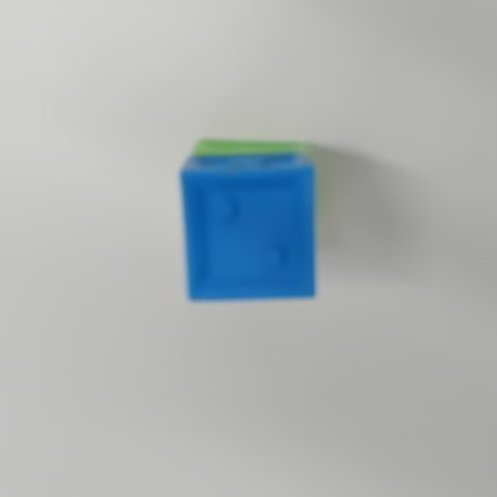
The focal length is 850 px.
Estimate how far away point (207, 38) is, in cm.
42.6
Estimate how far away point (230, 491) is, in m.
0.494
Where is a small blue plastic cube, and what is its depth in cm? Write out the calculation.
Location: (249, 205)
Edge pixels: (186, 228), (313, 224)
Apparent span = sqrt((313 - 186)**2 + (228 - 224)**2) = 127 px
Physical span ~ 5.1 cm
Distance = focal length * physical span / apparent span = 850 * 5.1 / 127 = 34.1 cm
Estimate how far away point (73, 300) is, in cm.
46.3
